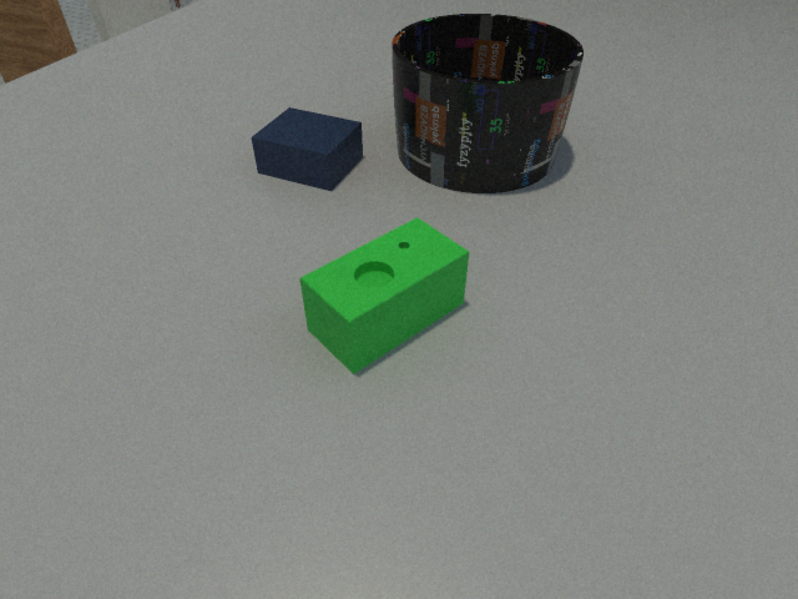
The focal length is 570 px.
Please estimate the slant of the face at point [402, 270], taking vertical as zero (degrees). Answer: Roughly 90°
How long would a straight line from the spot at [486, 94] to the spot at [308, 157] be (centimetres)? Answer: Roughly 12 centimeters
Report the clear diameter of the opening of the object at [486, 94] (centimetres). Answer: Roughly 12 centimeters
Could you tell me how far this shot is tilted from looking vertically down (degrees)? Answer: Roughly 46°
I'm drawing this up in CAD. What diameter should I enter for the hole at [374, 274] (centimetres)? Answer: Roughly 2 centimeters
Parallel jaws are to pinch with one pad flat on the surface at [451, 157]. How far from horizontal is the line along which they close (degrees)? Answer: Roughly 4°
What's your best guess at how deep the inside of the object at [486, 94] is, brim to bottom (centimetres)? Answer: Roughly 7 centimeters
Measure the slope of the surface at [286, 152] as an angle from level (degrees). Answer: Roughly 89°
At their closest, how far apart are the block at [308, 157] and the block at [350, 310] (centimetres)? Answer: Roughly 10 centimeters
